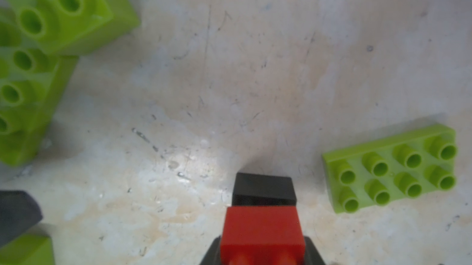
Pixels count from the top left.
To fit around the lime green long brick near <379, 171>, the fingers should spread 1.3in.
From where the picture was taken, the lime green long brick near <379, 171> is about 4.1in away.
